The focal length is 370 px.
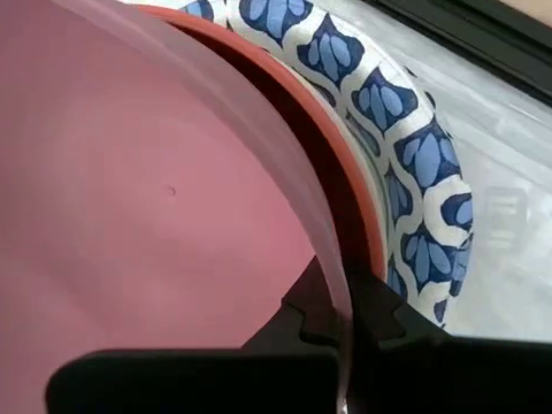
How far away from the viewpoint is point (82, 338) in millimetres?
145

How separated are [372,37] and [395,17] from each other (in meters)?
0.01

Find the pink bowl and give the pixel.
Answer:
(93, 183)

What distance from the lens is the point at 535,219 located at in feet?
0.55

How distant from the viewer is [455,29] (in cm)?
15.9

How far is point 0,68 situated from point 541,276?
0.22 meters

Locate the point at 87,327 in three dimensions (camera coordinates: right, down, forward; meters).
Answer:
(-0.072, 0.046, 0.145)

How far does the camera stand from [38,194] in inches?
5.19

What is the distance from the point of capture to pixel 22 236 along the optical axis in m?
0.14

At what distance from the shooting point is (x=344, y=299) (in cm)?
7.6

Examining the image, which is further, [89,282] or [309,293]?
[89,282]

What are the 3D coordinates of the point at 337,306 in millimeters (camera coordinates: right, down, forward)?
(12, 19, 72)

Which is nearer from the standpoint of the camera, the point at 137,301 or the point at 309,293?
the point at 309,293

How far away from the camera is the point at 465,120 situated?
6.67 inches

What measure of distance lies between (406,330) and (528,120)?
0.482 ft

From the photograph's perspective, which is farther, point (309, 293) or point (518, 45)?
point (518, 45)

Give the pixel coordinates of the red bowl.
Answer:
[330,197]

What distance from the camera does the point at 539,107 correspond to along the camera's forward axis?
15.9 cm

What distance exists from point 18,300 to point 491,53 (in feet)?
0.70
